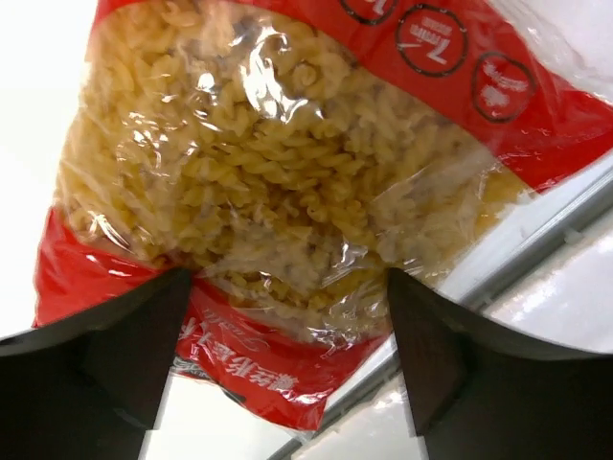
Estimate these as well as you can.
How far from the camera would you say the spot at pixel [465, 127] is? (Unit: inches) Roughly is fine. -> about 5 in
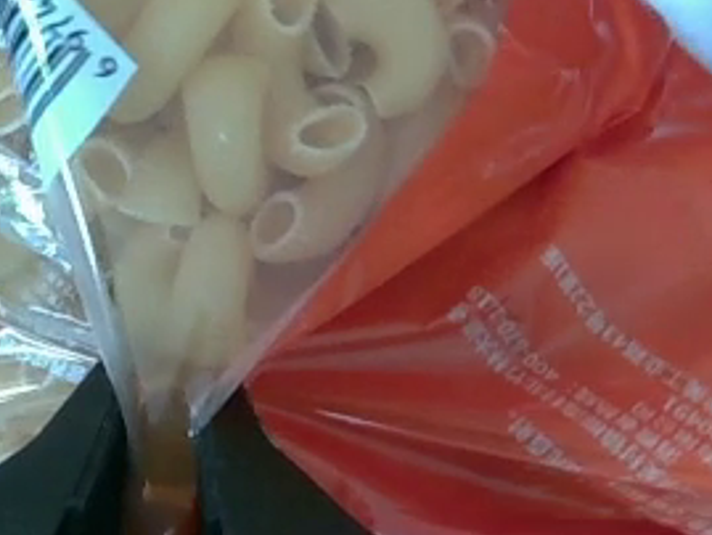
How far from the camera would you say the spot at pixel [281, 470] is? (Unit: inches) Roughly is fine. -> about 4 in
